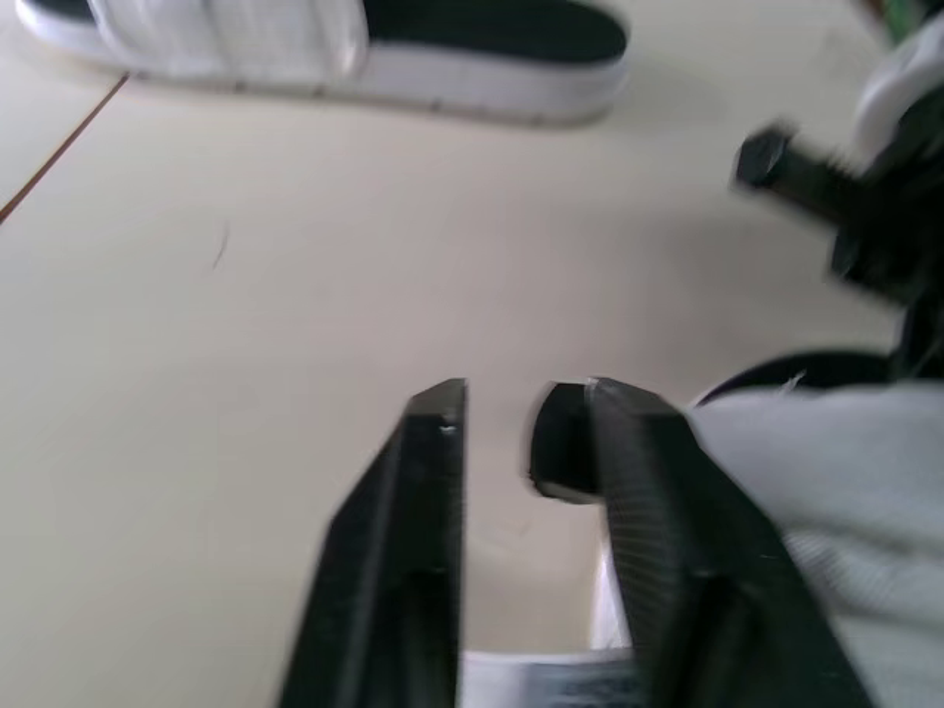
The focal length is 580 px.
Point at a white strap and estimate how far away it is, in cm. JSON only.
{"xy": [300, 43], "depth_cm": 23.3}
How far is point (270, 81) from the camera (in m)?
0.244
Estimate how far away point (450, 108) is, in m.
0.253
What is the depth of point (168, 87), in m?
0.243
